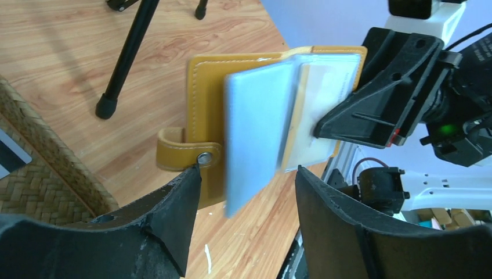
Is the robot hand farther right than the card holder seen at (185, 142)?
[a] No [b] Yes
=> [b] Yes
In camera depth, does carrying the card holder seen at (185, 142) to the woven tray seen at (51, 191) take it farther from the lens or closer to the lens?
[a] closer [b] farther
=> [b] farther
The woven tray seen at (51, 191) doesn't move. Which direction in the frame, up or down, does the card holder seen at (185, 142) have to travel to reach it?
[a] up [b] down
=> [b] down
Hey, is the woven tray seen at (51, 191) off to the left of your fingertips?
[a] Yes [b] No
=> [a] Yes
